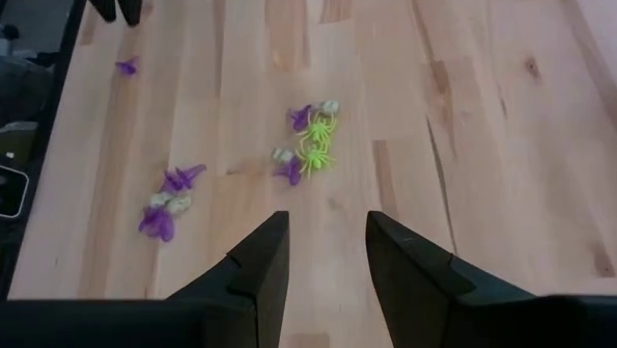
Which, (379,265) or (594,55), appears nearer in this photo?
(379,265)

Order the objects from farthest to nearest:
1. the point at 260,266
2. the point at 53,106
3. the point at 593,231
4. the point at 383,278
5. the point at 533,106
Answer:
the point at 53,106
the point at 533,106
the point at 593,231
the point at 383,278
the point at 260,266

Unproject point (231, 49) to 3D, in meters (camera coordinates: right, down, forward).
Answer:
(-0.075, -0.122, 0.328)

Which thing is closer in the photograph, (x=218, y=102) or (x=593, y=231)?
(x=593, y=231)

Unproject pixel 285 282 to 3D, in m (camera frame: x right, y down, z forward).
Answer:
(-0.006, 0.030, 0.092)

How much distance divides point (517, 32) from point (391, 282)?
0.275 metres

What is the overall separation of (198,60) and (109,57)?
0.372 ft

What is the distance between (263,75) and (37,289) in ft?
0.873

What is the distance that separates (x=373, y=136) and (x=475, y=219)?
0.306 ft

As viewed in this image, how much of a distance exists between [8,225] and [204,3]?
0.940 ft

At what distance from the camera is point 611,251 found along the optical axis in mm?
204

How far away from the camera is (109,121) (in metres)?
0.327

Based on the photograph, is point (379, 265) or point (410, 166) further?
point (410, 166)

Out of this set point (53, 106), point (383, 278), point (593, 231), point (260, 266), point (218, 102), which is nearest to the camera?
point (260, 266)

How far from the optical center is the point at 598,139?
0.750 ft

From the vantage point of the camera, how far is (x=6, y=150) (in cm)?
30.7

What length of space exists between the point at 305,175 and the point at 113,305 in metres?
0.229

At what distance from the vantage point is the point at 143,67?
1.132 ft

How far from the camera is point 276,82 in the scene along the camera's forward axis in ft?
0.991

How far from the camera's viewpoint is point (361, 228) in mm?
241

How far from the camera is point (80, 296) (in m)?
0.266

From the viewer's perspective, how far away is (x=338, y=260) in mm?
236

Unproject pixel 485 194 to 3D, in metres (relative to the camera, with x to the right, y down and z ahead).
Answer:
(0.122, 0.014, 0.231)
